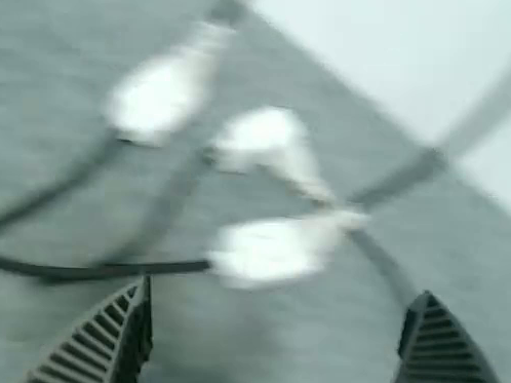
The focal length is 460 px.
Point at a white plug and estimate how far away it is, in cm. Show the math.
Position in the image: (263, 253)
Edges: (283, 217), (293, 277)
Span in pixels = √((293 - 283)² + (277 - 217)²) = 61 px
Real span ≈ 2.7 cm
Distance = focal length × real span / span in pixels = 460 × 2.7 / 61 = 20.4 cm
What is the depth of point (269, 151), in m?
0.231
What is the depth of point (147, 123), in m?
0.196
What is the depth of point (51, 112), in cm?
17.9
